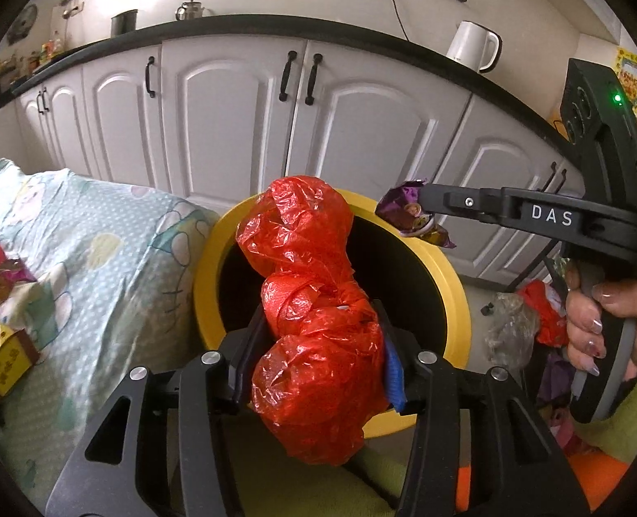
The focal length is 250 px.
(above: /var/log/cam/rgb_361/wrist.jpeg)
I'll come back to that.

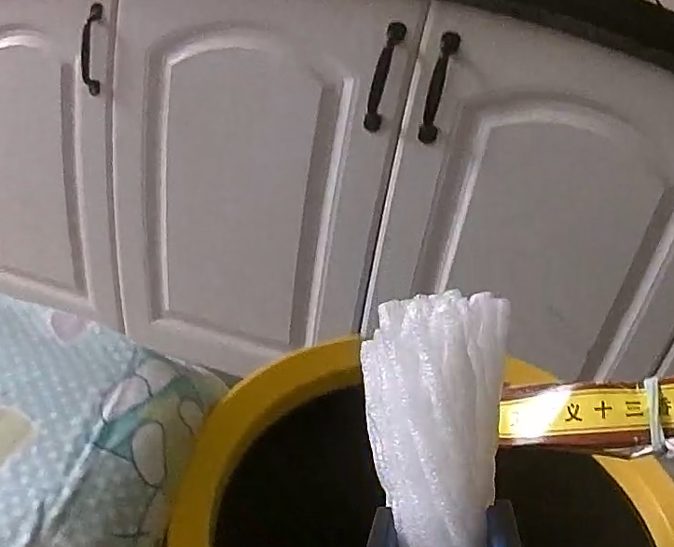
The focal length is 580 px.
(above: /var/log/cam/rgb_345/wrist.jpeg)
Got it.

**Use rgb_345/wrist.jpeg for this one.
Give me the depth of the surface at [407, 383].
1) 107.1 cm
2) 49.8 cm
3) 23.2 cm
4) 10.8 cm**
4) 10.8 cm

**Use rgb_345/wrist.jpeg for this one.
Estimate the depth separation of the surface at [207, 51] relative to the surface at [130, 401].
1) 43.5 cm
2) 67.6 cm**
1) 43.5 cm

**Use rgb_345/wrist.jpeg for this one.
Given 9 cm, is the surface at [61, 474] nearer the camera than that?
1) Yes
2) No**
2) No

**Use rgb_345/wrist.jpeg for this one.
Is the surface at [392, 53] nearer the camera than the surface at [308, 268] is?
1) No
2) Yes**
2) Yes

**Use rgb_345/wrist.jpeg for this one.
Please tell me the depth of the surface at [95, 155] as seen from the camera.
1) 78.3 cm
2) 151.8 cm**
1) 78.3 cm

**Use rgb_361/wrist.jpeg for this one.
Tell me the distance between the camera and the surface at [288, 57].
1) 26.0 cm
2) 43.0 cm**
2) 43.0 cm

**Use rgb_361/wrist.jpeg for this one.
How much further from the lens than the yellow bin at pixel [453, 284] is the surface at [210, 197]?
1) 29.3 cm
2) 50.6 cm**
2) 50.6 cm

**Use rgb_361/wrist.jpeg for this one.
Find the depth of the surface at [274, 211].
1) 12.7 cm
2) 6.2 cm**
1) 12.7 cm

